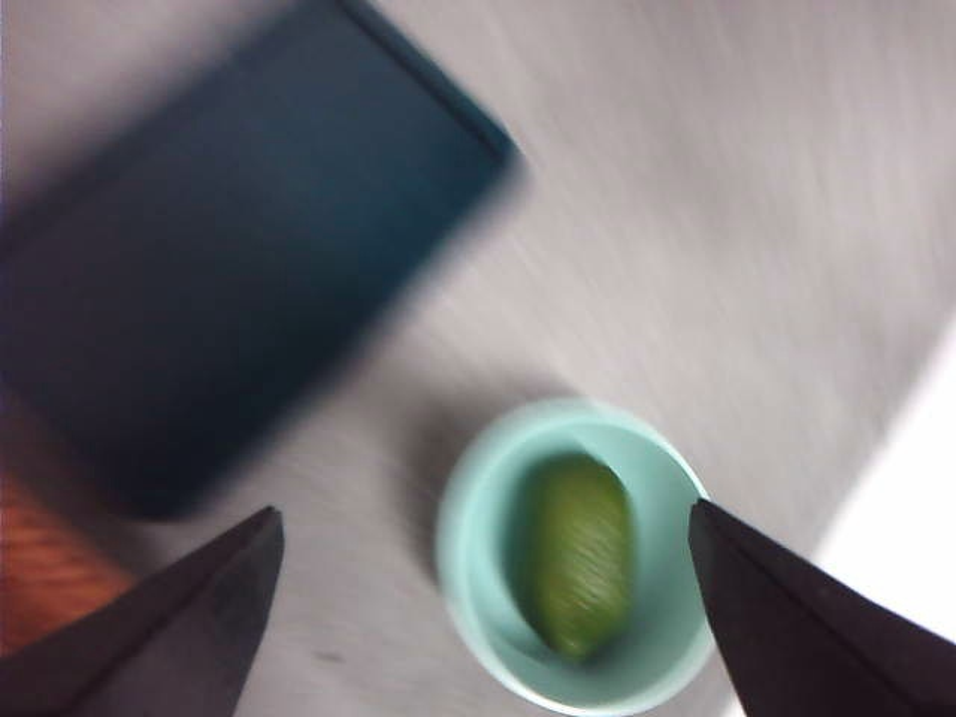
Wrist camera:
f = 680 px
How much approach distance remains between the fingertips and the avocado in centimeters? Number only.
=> 14
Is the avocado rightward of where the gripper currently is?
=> Yes
